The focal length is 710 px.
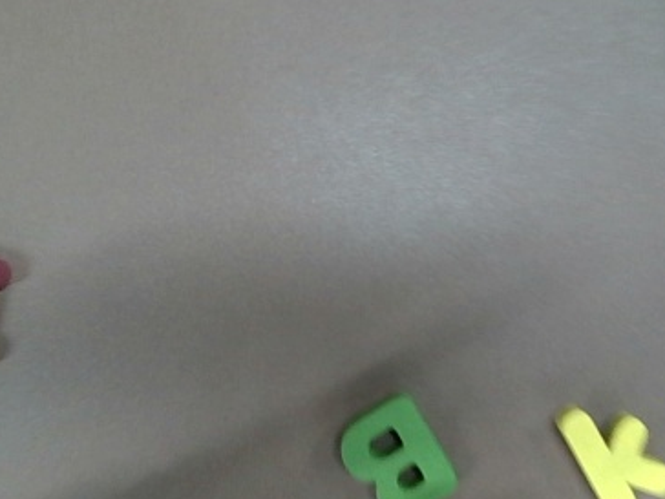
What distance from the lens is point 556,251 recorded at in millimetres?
196

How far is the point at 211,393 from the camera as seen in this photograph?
7.88 inches

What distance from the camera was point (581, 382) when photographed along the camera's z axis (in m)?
0.197

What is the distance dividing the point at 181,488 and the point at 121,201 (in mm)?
83

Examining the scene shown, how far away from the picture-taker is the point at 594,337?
196mm

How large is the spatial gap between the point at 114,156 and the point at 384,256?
0.262ft

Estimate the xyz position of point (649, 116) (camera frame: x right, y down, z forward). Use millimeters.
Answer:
(89, -38, 195)

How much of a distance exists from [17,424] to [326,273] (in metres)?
0.097

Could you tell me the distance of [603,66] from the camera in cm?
19.5

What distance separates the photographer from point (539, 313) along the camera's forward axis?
0.197m

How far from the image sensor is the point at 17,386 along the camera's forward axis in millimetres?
202

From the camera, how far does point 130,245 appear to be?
20.0 cm

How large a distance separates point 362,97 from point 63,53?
0.273 feet

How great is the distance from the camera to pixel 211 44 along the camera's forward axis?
199mm

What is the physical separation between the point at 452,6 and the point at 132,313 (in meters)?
0.123

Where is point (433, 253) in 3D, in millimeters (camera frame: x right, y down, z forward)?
(29, 1, 198)

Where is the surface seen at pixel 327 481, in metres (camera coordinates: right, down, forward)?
(-0.001, 0.066, 0.199)

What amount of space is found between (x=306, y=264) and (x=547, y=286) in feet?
0.224
